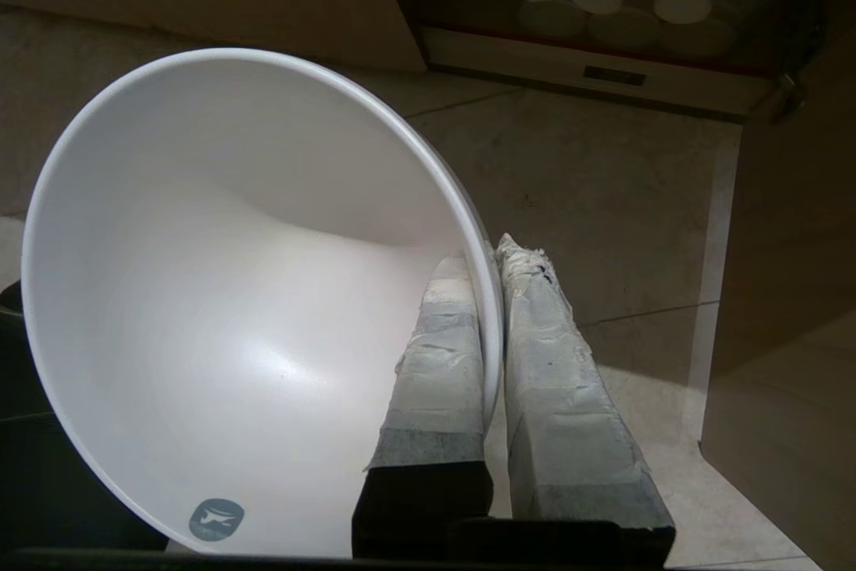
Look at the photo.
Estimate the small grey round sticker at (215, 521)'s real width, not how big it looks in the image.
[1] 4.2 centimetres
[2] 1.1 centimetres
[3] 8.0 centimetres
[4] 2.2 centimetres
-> 2
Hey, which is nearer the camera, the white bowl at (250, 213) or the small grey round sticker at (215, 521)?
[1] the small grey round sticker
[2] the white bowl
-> 1
